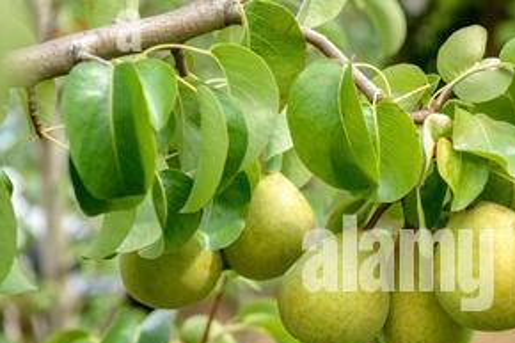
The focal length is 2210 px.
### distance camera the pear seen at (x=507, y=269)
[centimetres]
approx. 119.5 cm

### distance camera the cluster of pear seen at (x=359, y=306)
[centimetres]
approx. 122.4 cm

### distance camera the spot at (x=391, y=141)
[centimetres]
approx. 121.1 cm

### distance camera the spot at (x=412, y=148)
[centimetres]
approx. 120.5 cm

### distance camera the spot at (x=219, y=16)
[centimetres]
approx. 126.5 cm

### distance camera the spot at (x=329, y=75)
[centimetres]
approx. 120.9 cm

